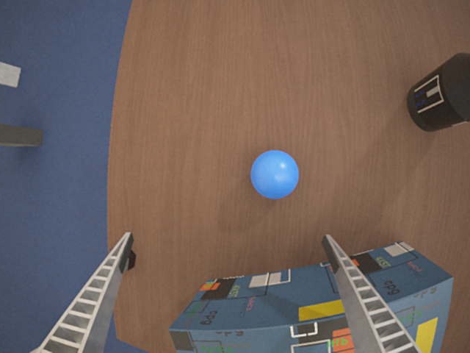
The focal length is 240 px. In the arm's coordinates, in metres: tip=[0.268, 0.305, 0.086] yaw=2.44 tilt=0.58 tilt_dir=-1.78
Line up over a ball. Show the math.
Ball: at (275, 174)
Where the gripper would land: (252, 214)
Gap right in the picture ≈ 0.020 m
Gap up in the picture ≈ 0.034 m
Picture right, in the arm's axes = (cos(yaw), sin(yaw)) = (cos(2.44), sin(2.44)) = (-0.764, 0.645)
Picture up, in the arm's axes = (-sin(yaw), cos(yaw)) = (-0.645, -0.764)
Move = gap right × picture right + gap up × picture up = 0.020 × (-0.764, 0.645) + 0.034 × (-0.645, -0.764) = (-0.037, -0.013) m
Goal = tip + move = (0.268, 0.305) + (-0.037, -0.013) = (0.231, 0.292) m
Length of the move = √((-0.037)² + (-0.013)²) = 0.039 m
Already lined up (within 0.02 m)? 0.039 ≥ 0.02, so no
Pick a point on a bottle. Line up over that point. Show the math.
Bottle: at (453, 93)
Where the gripper would land: (252, 214)
Gap right in the picture ≈ 0.141 m
Gap up in the picture ≈ 0.089 m
Picture right, in the arm's axes = (cos(yaw), sin(yaw)) = (cos(2.44), sin(2.44)) = (-0.764, 0.645)
Picture up, in the arm's axes = (-sin(yaw), cos(yaw)) = (-0.645, -0.764)
Move = gap right × picture right + gap up × picture up = 0.141 × (-0.764, 0.645) + 0.089 × (-0.645, -0.764) = (-0.165, 0.023) m
Goal = tip + move = (0.268, 0.305) + (-0.165, 0.023) = (0.103, 0.328) m
Length of the move = √((-0.165)² + 0.023²) = 0.167 m
Already lined up (within 0.02 m)? 0.167 ≥ 0.02, so no
